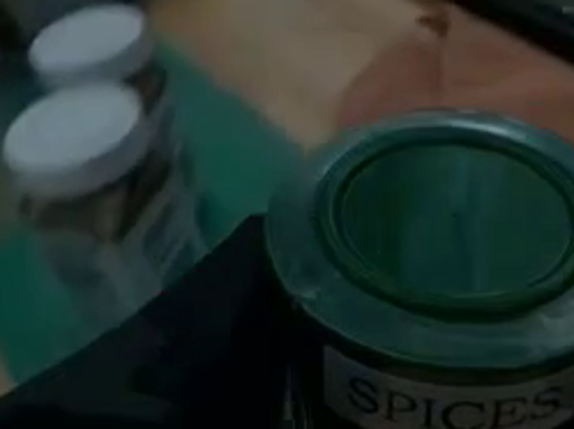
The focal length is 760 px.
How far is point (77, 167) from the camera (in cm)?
23.4
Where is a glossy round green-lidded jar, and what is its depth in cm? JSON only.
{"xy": [457, 231], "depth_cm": 8.7}
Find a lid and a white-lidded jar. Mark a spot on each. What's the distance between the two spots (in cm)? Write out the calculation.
Lid: at (79, 139), depth: about 24.2 cm
White-lidded jar: at (104, 199), depth: about 24.6 cm
Offset in the image plane: about 2.1 cm
Depth offset = 24.6 - 24.2 = 0.4 cm
Straight-line distance = sqrt(offset in the image plane^2 + depth offset^2) = sqrt(2.1^2 + 0.4^2) = 2.1 cm
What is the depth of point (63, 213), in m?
0.246
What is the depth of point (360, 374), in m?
0.077
